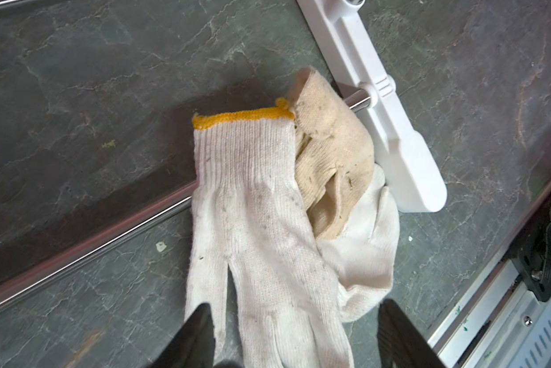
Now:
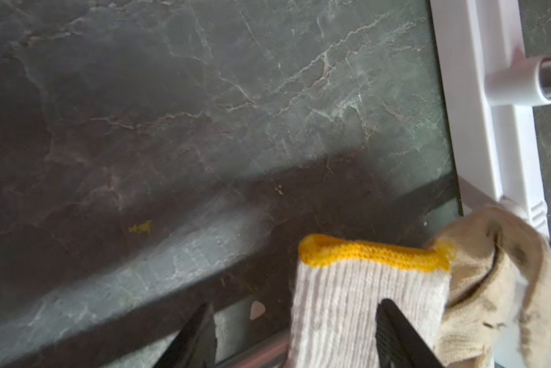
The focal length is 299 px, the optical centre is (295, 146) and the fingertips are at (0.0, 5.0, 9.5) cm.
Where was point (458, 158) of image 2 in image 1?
[331, 69]
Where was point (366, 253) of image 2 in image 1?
[233, 116]
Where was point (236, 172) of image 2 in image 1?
[163, 104]
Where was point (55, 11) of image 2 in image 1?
[37, 35]
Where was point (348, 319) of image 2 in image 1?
[228, 154]
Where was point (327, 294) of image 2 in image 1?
[212, 143]
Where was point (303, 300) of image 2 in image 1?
[198, 149]
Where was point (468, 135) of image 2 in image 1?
[330, 50]
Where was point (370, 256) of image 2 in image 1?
[235, 117]
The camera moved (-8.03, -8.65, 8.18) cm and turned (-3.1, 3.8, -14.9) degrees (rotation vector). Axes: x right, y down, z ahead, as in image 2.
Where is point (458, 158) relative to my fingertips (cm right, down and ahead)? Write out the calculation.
In image 1: (331, 69)
Lens distortion: small
With the camera's turn undone = (331, 69) rotated by (3.1, -3.8, 14.9) degrees = (332, 62)
Parallax in x = 332 − 458 = -126 px
Pixels from centre = 332 − 295 = 37 px
Depth = (focal length × move right − pixels from centre × move ahead) ÷ parallax = (299 × (-8.03) − 37 × 8.18) ÷ (-126) = (-2400.97 − 302.66) ÷ (-126) = -2703.63 ÷ (-126) = 21.5 cm
Right of the camera = (x − centre x) × depth ÷ focal length = (458 − 295) × 21.5 ÷ 299 = 11.7 cm
Down from the camera = (y − centre y) × depth ÷ focal length = (158 − 146) × 21.5 ÷ 299 = 0.9 cm
Offset = (right, down, depth) − fingertips = (11.7, 0.9, 21.5) − (0.0, 5.0, 9.5) = (11.7, -4.1, 12.0) cm
If I closed now, would that point be between the fingertips? no
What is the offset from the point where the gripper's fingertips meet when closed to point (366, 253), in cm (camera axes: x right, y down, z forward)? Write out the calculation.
In image 1: (233, 116)
Lens distortion: small
With the camera's turn undone = (233, 116) rotated by (3.1, -3.8, 14.9) degrees = (224, 81)
Parallax in y = 81 − 253 = -172 px
Pixels from centre = 81 − 146 = -65 px
Depth = (focal length × move down − pixels from centre × move ahead) ÷ parallax = (299 × (-8.65) − (-65) × 8.18) ÷ (-172) = (-2586.35 − (-531.7)) ÷ (-172) = -2054.65 ÷ (-172) = 11.9 cm
Right of the camera ≈ 2.9 cm
Down from the camera ≈ 4.0 cm
Offset = (right, down, depth) − fingertips = (2.9, 4.0, 11.9) − (0.0, 5.0, 9.5) = (2.9, -1.0, 2.4) cm
If I closed now, would that point be between the fingertips? no
